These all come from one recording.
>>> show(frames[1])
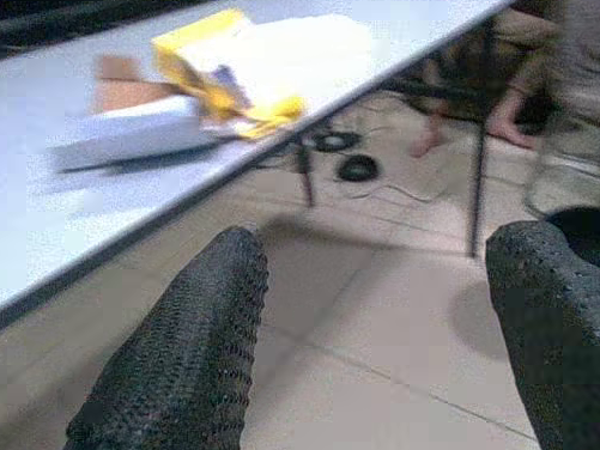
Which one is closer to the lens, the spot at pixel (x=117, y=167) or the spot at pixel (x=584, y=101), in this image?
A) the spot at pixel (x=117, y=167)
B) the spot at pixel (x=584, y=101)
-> A
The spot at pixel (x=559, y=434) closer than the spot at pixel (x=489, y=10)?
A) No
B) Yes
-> B
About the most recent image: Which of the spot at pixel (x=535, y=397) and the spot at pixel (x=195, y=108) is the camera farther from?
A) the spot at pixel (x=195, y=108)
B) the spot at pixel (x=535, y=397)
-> A
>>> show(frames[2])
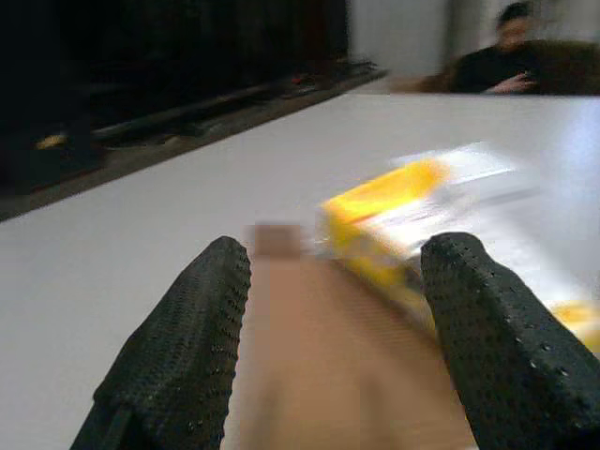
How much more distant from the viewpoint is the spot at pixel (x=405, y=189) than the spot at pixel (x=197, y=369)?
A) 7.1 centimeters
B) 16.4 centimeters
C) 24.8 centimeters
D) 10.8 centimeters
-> C
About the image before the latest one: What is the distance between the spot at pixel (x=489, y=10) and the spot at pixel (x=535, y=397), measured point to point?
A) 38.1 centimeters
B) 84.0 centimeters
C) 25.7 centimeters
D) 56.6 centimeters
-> B
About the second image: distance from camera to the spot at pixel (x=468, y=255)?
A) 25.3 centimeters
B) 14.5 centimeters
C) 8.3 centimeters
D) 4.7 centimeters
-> C
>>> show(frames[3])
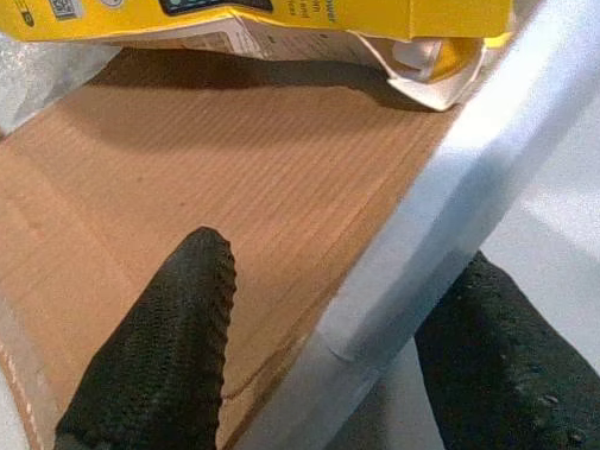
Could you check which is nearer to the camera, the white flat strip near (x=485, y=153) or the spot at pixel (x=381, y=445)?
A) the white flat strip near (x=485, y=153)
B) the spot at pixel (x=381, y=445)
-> A
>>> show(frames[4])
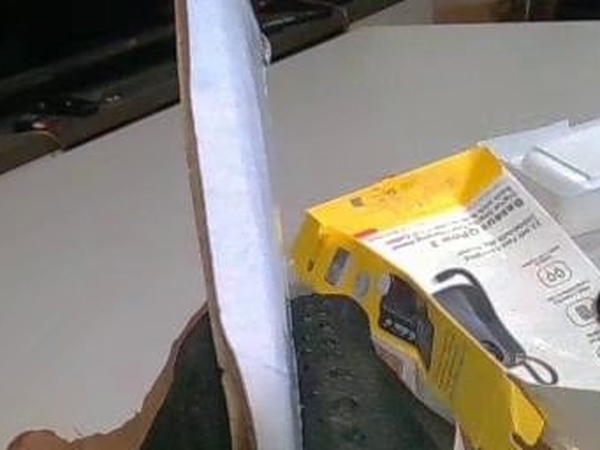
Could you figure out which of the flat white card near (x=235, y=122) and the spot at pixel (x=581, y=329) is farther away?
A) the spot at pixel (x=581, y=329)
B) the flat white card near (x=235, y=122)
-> A
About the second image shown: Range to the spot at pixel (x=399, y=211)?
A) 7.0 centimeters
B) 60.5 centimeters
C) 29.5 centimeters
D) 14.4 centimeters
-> C
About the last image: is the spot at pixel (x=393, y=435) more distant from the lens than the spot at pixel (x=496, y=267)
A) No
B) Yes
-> A
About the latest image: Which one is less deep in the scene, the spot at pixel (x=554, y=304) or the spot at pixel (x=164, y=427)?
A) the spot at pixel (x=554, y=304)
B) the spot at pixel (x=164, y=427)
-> B
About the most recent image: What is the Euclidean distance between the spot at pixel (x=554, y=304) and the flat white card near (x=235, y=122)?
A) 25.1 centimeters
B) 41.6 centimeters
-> A
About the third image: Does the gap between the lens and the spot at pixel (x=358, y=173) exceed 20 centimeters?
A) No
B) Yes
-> A
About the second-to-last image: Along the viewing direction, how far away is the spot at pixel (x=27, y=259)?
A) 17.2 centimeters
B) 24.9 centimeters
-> A
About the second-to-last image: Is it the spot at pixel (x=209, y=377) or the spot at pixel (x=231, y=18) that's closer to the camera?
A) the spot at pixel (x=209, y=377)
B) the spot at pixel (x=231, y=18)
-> A
